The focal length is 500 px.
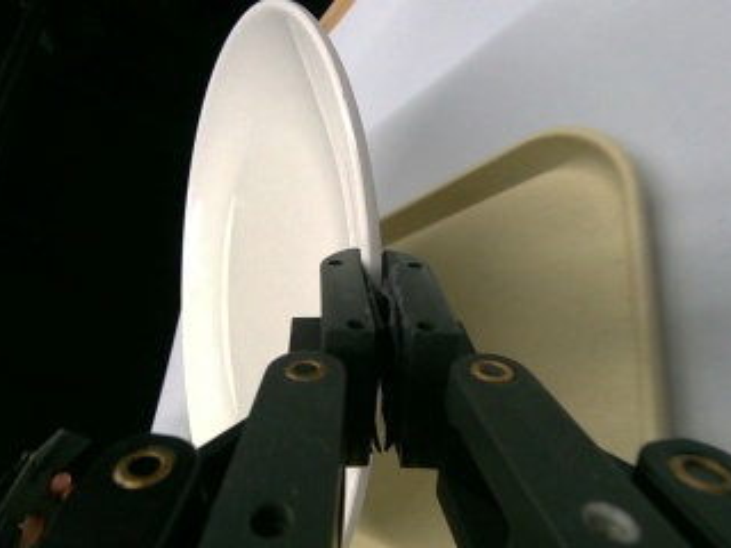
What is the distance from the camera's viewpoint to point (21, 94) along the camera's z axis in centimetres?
111.4

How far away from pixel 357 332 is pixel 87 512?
44 mm

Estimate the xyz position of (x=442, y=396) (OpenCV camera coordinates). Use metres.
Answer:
(0.012, 0.019, 0.079)

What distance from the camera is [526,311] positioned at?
0.175 m

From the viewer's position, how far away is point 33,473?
1.078ft

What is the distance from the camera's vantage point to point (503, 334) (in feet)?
0.591

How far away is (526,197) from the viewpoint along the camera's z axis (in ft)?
0.618

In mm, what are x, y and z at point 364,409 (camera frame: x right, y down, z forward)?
(0, 22, 82)

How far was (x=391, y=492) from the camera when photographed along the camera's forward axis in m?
0.208

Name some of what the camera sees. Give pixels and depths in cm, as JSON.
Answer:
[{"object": "plate", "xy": [272, 206], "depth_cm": 20.6}, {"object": "tray", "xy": [556, 332], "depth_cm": 16.2}]

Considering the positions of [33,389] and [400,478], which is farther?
[33,389]

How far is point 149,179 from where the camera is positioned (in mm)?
1251

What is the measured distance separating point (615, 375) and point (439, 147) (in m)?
0.146

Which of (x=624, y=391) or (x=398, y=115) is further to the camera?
(x=398, y=115)

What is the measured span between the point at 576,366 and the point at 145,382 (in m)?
1.192

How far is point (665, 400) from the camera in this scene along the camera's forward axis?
0.130 metres

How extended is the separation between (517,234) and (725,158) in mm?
65

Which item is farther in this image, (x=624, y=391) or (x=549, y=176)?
(x=549, y=176)
